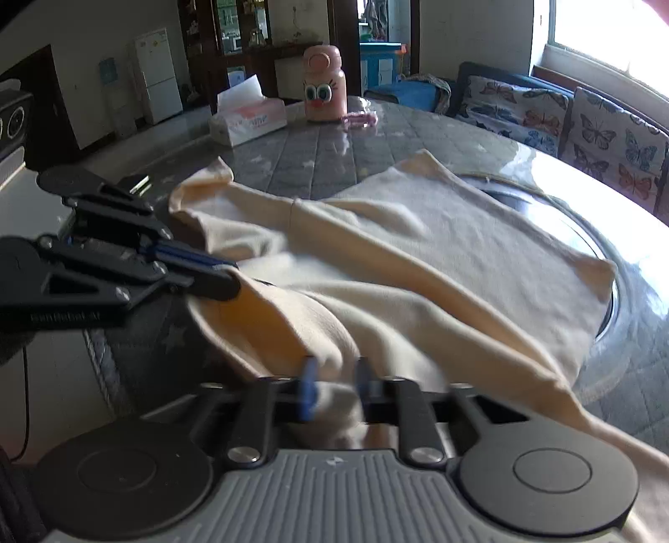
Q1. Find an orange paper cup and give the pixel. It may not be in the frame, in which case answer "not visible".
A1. not visible

Q2. Give me the range from the camera to the spot at (192,414). (in centimeters)
A2. 7.0 cm

Q3. What's the range from the camera to the tissue box, in centimeters? It may not be in the frame, in which case answer "not visible".
A3. 47.9 cm

Q4. Work out how far the spot at (163,324) is from the camera's viewpoint. (in centimeters)
A4. 24.5 cm

